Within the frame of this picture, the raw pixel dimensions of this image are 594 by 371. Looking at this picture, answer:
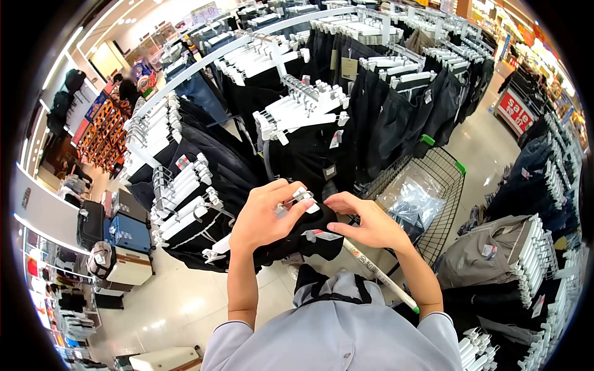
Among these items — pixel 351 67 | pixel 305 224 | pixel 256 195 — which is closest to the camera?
pixel 256 195

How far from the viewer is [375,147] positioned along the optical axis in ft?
3.319

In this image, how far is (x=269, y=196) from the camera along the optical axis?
0.268m

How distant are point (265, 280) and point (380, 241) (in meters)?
1.515

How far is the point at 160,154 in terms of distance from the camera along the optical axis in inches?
19.54

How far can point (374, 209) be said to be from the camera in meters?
0.306

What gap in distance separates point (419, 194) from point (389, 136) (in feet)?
1.492

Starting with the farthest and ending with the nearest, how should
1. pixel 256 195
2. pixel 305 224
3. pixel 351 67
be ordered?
pixel 351 67 > pixel 305 224 > pixel 256 195

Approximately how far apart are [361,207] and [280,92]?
1.778ft

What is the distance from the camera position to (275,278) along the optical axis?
60.58 inches

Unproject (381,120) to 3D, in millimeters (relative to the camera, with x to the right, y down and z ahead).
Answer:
(363, -372, 805)

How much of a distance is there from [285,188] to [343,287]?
0.391 meters

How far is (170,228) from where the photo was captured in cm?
49.2

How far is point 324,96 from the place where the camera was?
1.996 ft

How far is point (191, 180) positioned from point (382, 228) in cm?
58.0

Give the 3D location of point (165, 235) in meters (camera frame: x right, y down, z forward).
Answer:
(-0.466, 0.126, 0.489)

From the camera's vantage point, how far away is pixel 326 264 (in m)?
1.474

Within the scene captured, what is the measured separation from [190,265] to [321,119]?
75.2 cm

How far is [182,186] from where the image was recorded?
547 mm

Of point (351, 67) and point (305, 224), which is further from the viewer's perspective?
point (351, 67)

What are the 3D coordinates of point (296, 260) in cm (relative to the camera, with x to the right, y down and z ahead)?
(-3.3, 20.9, 61.1)

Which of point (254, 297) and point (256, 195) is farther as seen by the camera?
point (254, 297)
